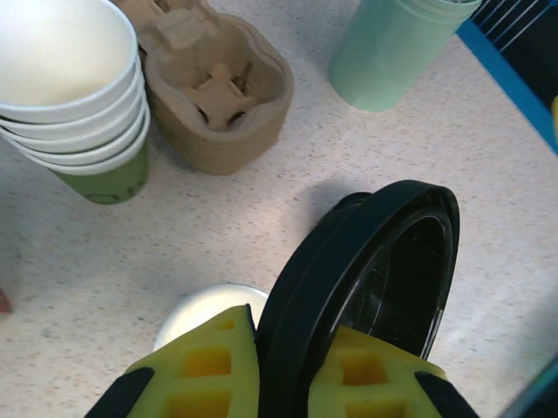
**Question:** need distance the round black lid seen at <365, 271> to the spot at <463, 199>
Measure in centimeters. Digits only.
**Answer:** 41

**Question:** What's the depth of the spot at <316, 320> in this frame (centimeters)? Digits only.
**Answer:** 6

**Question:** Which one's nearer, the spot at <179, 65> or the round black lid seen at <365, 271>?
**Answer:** round black lid seen at <365, 271>

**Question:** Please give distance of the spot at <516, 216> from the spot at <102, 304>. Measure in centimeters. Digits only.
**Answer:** 48

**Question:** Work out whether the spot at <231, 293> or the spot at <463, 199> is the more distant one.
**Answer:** spot at <463, 199>

